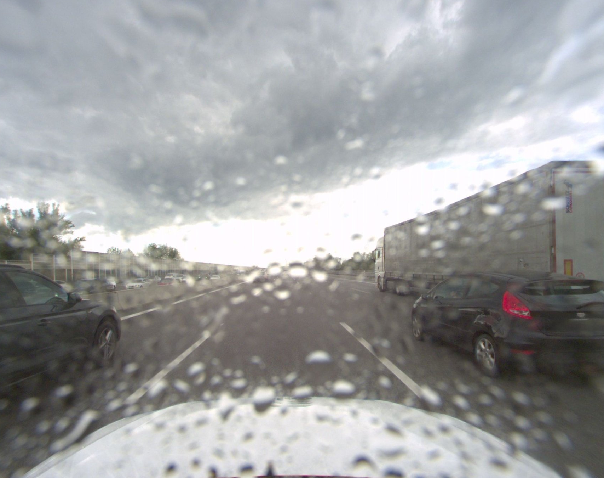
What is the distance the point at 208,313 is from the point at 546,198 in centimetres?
1081

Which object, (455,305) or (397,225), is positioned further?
(397,225)

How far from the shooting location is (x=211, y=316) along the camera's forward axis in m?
11.6

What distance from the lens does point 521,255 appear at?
9641 mm

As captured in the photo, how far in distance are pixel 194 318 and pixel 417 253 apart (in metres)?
11.0

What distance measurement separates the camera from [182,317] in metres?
11.3

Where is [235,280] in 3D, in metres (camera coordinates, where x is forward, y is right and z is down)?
(48.47, -9.65, 5.85)

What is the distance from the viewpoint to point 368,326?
30.2 feet

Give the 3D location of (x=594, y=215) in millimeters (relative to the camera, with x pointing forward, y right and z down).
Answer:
(7708, 6122, -449)

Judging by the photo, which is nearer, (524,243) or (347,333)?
(347,333)

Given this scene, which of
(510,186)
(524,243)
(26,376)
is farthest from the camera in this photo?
(510,186)

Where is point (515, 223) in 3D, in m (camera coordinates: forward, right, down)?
(10.03, 5.91, -0.38)

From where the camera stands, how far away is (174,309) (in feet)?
45.4

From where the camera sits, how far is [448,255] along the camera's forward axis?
45.4ft

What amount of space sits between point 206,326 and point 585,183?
9.52m

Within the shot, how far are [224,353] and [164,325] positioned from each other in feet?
14.3

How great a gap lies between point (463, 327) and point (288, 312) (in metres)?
7.91

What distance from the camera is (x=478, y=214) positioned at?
39.2 feet

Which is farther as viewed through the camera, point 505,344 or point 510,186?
point 510,186

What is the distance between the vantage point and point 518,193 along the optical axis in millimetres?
9963

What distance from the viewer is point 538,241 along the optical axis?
911cm

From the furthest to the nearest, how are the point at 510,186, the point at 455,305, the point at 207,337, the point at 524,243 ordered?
the point at 510,186 → the point at 524,243 → the point at 207,337 → the point at 455,305

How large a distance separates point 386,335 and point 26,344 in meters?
6.81
